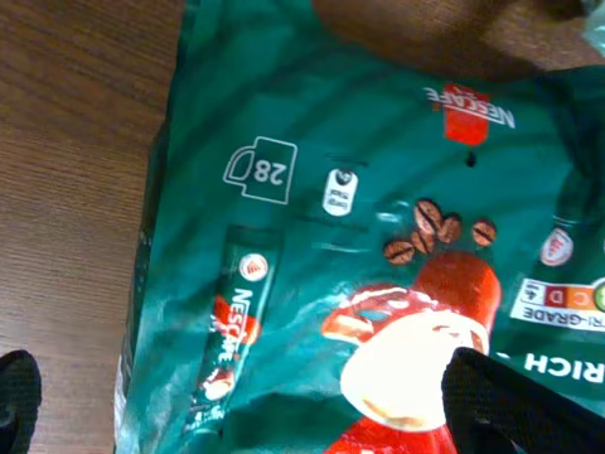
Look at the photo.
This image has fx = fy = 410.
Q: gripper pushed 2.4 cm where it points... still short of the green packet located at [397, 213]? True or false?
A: True
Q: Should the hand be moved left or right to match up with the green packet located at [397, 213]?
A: right
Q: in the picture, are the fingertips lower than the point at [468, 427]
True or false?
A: False
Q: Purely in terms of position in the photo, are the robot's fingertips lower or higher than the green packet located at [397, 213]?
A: Lower
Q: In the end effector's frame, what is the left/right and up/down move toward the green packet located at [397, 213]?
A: Right: 4.5 cm, up: 2.1 cm
